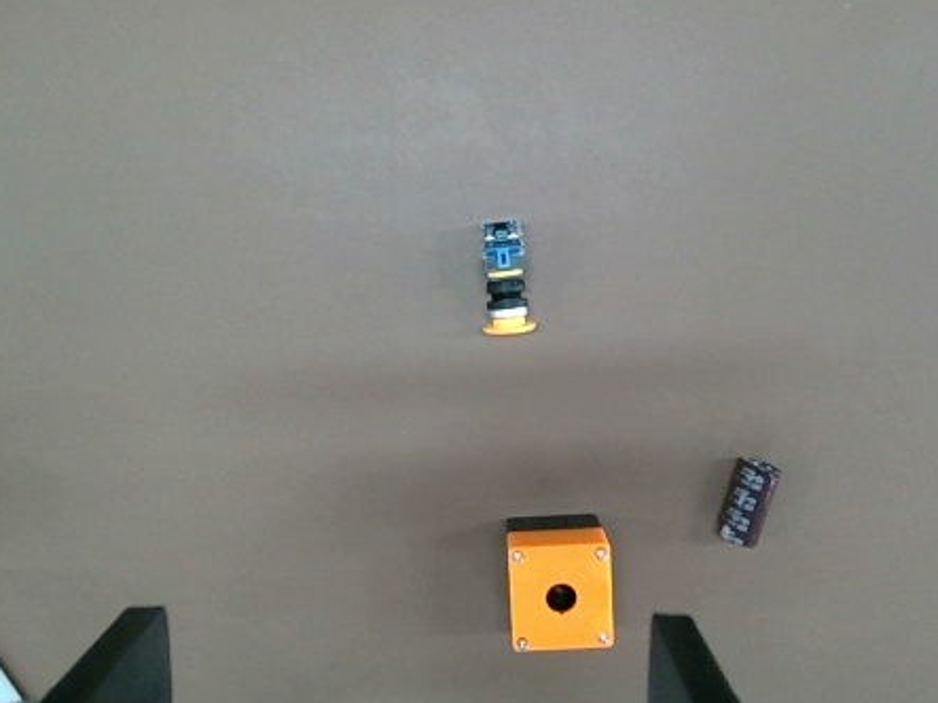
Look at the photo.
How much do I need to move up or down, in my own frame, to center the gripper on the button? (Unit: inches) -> 2.0 inches up
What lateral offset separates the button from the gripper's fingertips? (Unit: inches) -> 1.6 inches right
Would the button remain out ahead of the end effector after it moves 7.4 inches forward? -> yep
